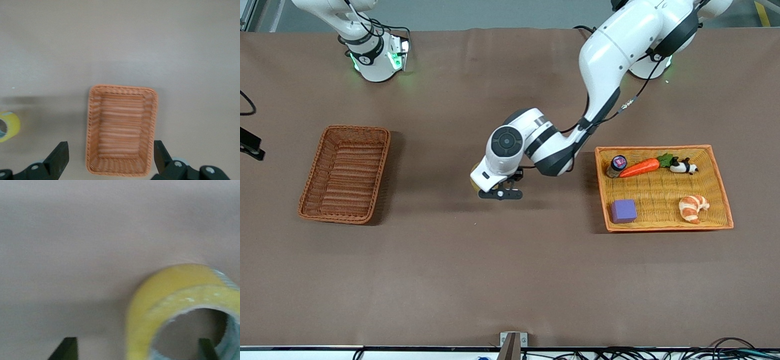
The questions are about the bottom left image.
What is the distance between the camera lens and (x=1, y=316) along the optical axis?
23.3 centimetres

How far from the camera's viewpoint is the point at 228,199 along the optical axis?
19.9 centimetres

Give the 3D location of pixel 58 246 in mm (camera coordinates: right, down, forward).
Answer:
(-47, -18, 215)

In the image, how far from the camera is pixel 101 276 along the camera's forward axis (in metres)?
0.22

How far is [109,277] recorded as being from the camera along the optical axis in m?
0.22

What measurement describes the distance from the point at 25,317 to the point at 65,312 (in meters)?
0.03

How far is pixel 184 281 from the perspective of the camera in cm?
17.8

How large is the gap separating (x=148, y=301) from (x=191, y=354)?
0.09 metres

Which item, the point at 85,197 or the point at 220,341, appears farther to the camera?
the point at 220,341

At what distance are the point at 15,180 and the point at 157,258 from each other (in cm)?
12.1

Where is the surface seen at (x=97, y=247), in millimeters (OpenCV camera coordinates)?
(-17, -18, 214)

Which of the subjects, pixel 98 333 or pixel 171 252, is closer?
pixel 171 252

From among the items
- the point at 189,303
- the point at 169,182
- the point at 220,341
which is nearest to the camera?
the point at 189,303

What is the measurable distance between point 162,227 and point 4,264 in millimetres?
126

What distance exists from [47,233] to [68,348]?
0.324 feet

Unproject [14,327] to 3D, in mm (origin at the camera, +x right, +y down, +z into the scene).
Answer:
(-87, 47, 236)

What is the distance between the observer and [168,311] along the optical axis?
169 millimetres

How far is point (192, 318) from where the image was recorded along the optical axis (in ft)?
0.74

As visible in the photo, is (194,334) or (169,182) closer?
(169,182)

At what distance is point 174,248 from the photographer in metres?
0.21

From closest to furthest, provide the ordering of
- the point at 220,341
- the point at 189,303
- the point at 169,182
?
the point at 189,303, the point at 169,182, the point at 220,341

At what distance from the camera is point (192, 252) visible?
0.21 metres

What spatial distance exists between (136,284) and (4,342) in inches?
4.81
